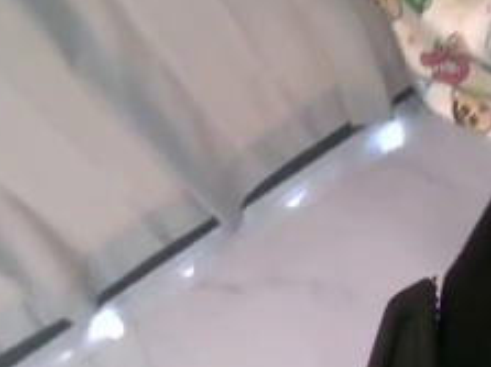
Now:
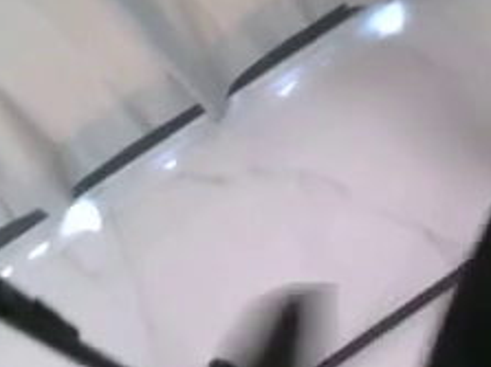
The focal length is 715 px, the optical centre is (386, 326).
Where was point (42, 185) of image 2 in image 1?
[69, 296]
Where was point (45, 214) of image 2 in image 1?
[71, 322]
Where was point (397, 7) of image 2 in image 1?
[398, 125]
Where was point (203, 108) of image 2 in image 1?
[218, 221]
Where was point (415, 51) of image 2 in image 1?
[415, 165]
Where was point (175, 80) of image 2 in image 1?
[192, 197]
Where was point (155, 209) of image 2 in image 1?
[175, 317]
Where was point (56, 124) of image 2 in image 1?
[82, 240]
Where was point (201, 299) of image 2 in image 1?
out of view
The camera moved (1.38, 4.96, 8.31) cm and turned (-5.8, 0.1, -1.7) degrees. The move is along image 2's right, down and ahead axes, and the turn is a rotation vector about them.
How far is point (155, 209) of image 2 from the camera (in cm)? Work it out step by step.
Match in image 1: (175, 317)
Lens distortion: small
With the camera's turn undone = (175, 317) rotated by (5.8, -0.1, 1.7) degrees = (174, 238)
Shift in y = 238 - 209 = 29 px
Pixels from centre = 238 - 326 = -88 px
Depth = (focal length × move down - pixels from centre × move ahead) / shift = (715 × 4.96 - (-88) × 8.31) / 29 = (3546.4 - (-731.28)) / 29 = 4277.68 / 29 = 147.5 cm
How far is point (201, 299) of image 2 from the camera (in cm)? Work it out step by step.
Match in image 1: out of view, so can't triangulate
Estimated depth ≈ 132.3 cm
